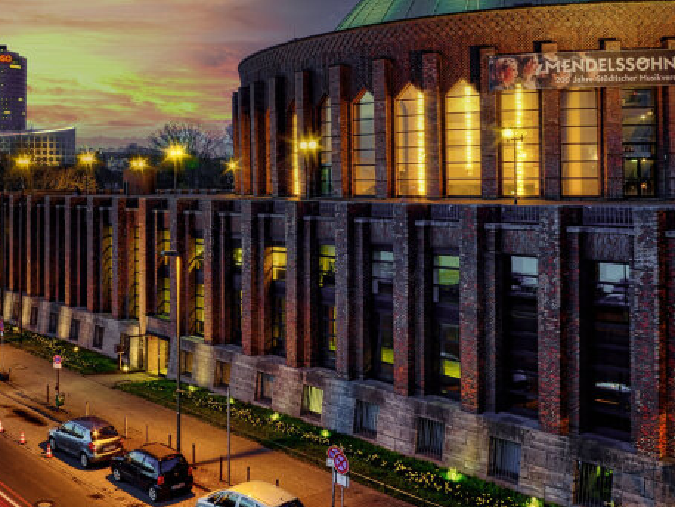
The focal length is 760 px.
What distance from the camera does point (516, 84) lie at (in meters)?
34.7

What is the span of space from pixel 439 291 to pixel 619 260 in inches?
262

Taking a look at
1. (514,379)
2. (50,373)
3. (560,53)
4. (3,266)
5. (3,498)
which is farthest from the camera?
(3,266)

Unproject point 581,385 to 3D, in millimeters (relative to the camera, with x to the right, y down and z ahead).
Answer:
(7459, 4019, 26799)

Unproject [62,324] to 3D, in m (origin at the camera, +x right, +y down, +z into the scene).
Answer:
(-18.00, 4.76, 48.03)

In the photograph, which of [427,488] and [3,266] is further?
[3,266]

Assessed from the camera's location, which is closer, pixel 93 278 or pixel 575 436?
pixel 575 436

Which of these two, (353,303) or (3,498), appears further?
(353,303)

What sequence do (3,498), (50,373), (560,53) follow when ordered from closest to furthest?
(3,498)
(560,53)
(50,373)

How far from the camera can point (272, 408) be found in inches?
1378

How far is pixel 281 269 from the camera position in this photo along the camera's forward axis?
3622 cm

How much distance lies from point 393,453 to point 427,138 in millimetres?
15235

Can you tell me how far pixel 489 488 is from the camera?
2750cm

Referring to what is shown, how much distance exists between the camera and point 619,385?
2661 cm

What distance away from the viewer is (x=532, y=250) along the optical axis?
27426 millimetres

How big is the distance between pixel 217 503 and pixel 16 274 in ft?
123

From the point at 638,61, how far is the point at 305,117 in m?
16.5

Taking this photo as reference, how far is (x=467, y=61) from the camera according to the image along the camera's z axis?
122 ft

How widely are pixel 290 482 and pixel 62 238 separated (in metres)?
28.6

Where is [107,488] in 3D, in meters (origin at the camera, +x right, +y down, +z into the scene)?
(-7.96, 8.05, 26.02)

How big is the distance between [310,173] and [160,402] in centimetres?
1507

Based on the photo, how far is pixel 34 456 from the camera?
28.3 meters

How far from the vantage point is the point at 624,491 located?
83.5 ft
